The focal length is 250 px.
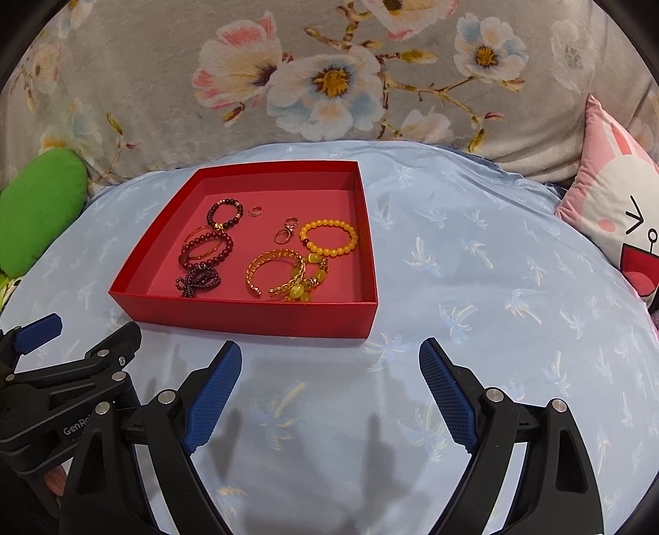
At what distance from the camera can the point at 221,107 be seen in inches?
14.89

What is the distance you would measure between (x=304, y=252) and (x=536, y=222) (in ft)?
1.321

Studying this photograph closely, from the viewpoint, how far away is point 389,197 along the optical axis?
1.130 feet

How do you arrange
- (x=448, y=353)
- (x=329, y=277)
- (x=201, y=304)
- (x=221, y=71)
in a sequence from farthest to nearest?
(x=221, y=71), (x=329, y=277), (x=448, y=353), (x=201, y=304)

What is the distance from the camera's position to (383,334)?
20.4 centimetres

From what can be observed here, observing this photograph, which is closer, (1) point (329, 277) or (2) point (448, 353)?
(2) point (448, 353)

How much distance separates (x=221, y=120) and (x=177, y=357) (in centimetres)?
44.8

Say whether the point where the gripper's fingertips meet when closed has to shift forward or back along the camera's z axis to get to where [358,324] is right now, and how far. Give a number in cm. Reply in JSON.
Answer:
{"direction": "forward", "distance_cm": 5.5}

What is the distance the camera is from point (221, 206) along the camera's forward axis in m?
0.335

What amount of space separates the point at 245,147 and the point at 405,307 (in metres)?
0.461

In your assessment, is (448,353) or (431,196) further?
(431,196)

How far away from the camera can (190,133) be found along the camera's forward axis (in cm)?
41.2

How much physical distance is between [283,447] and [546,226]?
50.8cm

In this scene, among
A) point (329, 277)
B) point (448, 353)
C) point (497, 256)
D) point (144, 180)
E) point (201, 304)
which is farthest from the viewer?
point (144, 180)

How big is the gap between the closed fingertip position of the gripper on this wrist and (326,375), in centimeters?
6.2

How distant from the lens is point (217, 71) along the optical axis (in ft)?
1.023

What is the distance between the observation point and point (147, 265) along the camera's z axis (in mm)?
230

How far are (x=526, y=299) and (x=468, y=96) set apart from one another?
0.408 metres

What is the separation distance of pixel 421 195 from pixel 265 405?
336mm

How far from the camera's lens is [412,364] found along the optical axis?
18.5cm

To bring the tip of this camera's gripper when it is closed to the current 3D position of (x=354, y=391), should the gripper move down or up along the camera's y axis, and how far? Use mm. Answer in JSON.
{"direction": "down", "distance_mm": 47}

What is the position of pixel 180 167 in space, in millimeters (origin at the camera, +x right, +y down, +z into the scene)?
(-347, -252, 474)

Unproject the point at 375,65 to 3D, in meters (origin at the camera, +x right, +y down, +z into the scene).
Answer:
(0.079, -0.376, 0.334)

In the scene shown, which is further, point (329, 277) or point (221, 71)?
point (221, 71)

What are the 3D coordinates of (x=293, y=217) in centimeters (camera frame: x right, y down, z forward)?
(-4.7, -7.3, 30.8)

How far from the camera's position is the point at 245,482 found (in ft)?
0.397

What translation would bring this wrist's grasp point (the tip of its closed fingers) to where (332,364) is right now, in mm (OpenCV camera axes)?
(0, 30, 56)
